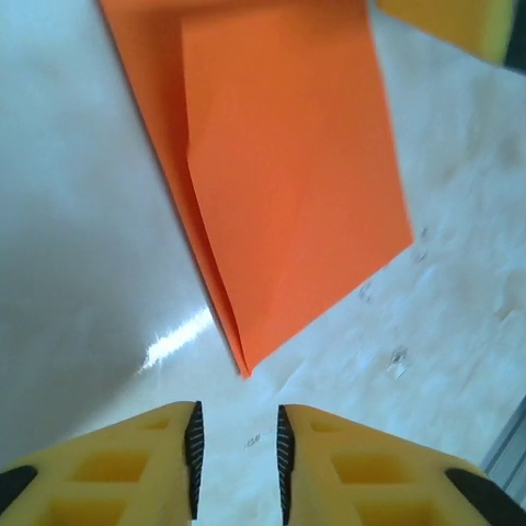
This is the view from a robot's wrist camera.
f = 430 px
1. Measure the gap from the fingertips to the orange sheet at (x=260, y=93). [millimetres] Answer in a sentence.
The distance from the fingertips to the orange sheet at (x=260, y=93) is 92 millimetres.
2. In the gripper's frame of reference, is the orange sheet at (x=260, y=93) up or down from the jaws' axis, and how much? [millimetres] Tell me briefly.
You'd move 62 millimetres up.
